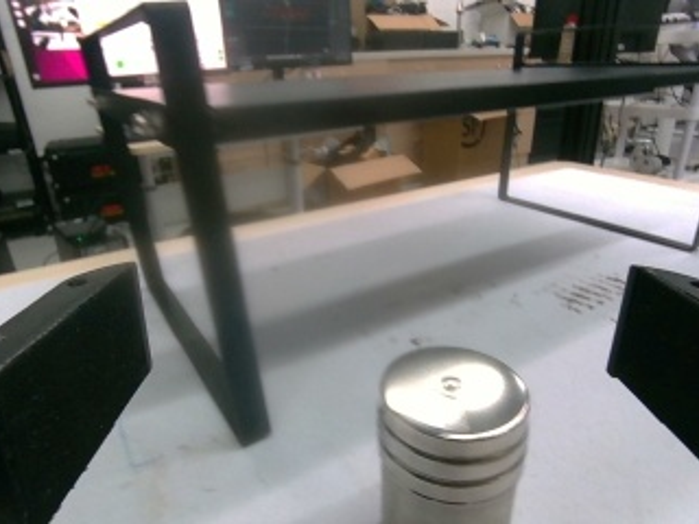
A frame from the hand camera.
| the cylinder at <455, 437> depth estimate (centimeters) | 12 |
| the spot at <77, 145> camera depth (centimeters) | 247 |
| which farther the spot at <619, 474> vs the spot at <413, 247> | spot at <413, 247> |
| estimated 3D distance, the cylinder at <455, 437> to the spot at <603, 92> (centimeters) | 25 |
